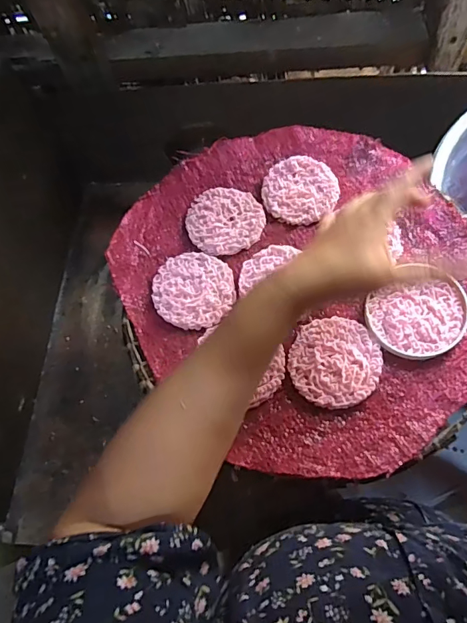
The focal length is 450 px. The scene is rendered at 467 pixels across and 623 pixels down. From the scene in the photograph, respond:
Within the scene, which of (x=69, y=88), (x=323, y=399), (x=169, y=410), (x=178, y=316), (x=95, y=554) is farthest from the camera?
(x=69, y=88)

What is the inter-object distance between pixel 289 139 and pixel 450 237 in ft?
0.644

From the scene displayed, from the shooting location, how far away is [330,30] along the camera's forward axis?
2.085 feet

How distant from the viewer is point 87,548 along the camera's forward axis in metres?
0.240

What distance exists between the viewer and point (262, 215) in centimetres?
45.8

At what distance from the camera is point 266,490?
53.0 cm

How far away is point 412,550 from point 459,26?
627mm

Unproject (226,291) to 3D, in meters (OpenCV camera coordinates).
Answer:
(-0.006, -0.019, 0.428)

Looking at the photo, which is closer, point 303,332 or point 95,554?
point 95,554

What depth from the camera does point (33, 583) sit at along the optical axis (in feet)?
0.781

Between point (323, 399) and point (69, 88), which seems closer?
point (323, 399)

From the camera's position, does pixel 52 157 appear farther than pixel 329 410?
Yes

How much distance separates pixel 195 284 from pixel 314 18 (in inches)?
19.17

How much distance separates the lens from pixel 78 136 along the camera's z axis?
68.8cm

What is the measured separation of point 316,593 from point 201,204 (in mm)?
357

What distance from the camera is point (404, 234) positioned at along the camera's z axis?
1.408 ft

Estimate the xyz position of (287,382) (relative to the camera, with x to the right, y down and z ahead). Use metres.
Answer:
(0.047, 0.061, 0.388)

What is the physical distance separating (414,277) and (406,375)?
0.299 ft

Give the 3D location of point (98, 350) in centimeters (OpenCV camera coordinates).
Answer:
(-19.3, 5.6, 66.2)

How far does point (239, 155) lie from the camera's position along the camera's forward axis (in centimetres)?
48.8

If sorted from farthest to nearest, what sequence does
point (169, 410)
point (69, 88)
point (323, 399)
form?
point (69, 88)
point (323, 399)
point (169, 410)

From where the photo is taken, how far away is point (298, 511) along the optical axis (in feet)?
1.705

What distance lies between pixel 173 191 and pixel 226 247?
0.093 metres
